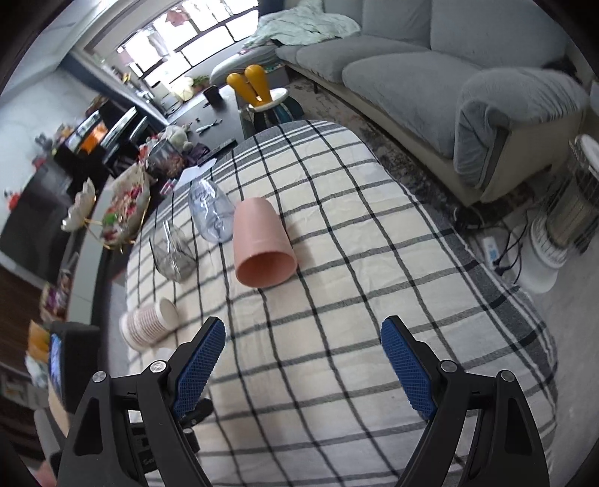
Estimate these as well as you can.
gripper aperture needed for the pink cup near column 257, row 268?
A) 31 mm B) 45 mm C) 66 mm D) 21 mm
Answer: C
I'm curious how long the pink cup near column 257, row 268 is.
A) 274 mm B) 180 mm C) 79 mm D) 119 mm
Answer: D
I'd like the distance from the camera to the pink cup near column 257, row 268.
A) 115 mm B) 183 mm C) 72 mm D) 291 mm
Answer: D
